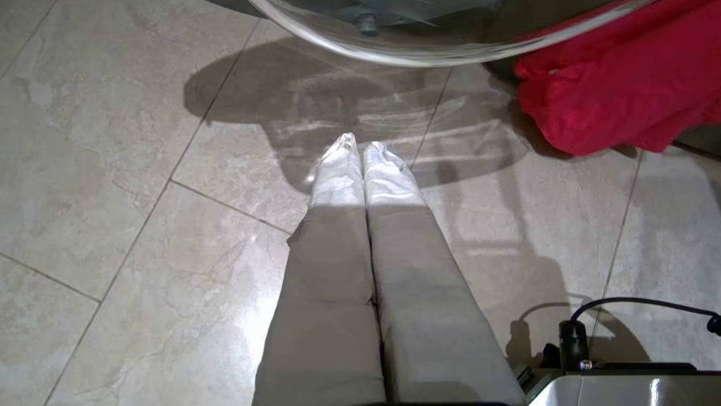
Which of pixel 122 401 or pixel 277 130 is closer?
pixel 122 401

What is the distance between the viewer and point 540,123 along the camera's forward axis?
0.741m

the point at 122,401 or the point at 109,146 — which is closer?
the point at 122,401

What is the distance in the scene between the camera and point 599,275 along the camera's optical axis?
775 millimetres

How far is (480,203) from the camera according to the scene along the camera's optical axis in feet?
2.571

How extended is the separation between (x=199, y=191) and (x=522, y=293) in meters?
0.506

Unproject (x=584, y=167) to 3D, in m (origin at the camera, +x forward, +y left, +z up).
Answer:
(0.818, -0.353, 0.058)

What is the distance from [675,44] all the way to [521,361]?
1.480 ft

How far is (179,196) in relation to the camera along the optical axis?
73.2 centimetres

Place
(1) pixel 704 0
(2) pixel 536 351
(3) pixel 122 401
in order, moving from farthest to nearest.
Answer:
(2) pixel 536 351, (3) pixel 122 401, (1) pixel 704 0

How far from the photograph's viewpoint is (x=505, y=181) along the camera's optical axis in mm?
797

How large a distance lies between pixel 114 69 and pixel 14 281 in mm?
360

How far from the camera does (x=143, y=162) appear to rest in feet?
2.419

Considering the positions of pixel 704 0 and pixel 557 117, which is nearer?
pixel 704 0

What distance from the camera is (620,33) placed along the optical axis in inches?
25.37

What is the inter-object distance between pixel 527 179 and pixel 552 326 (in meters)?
0.224

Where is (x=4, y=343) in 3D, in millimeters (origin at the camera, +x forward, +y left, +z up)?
(652, 500, -198)

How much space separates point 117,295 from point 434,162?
517mm

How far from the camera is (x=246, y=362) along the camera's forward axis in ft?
2.248

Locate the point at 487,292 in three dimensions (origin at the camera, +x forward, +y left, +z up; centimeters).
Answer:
(74.9, -18.4, -13.1)

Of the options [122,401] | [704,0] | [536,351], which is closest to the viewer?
[704,0]

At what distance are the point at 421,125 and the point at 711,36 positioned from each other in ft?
1.231

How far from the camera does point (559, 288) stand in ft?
2.503
